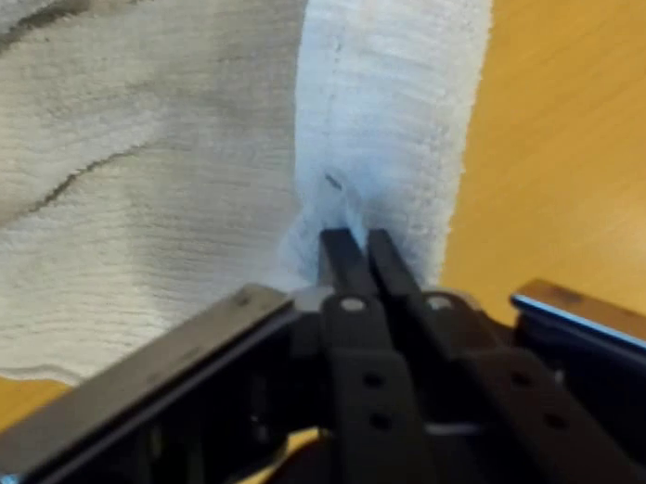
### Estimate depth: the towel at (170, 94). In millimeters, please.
It's roughly 242 mm from the lens.

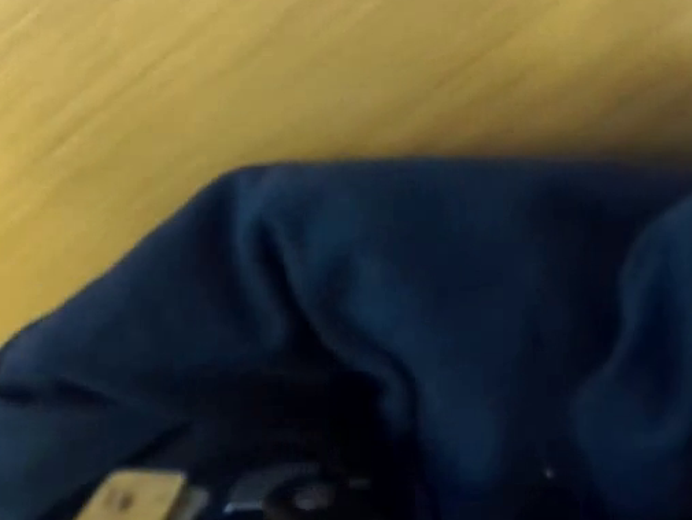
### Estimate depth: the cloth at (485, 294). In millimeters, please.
It's roughly 135 mm from the lens.

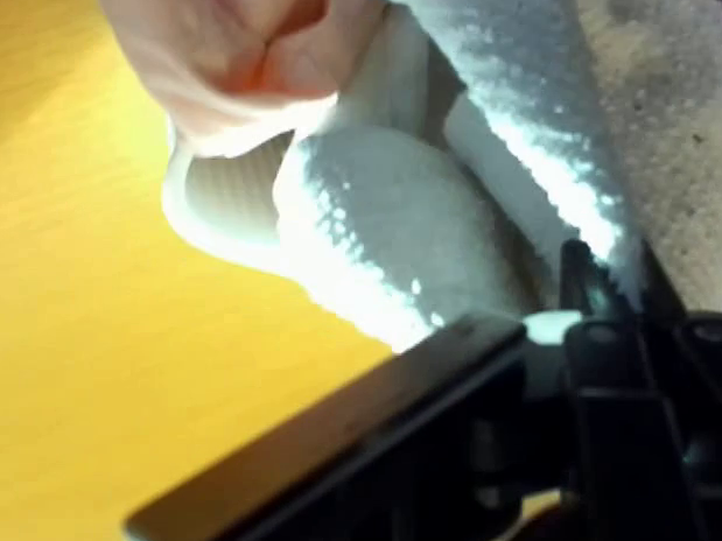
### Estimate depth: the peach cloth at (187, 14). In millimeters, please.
It's roughly 223 mm from the lens.

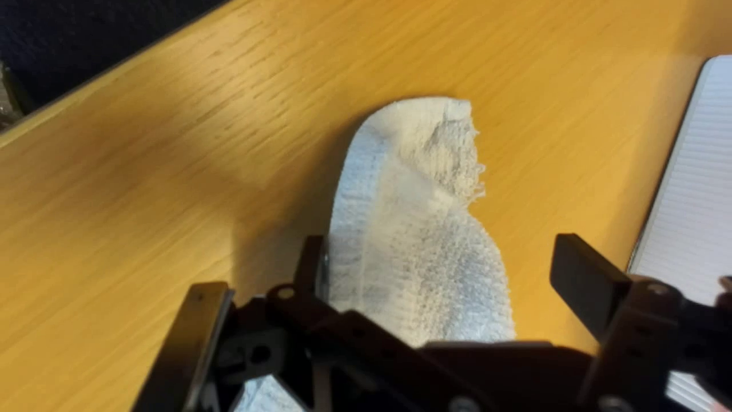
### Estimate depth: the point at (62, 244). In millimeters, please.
It's roughly 138 mm from the lens.

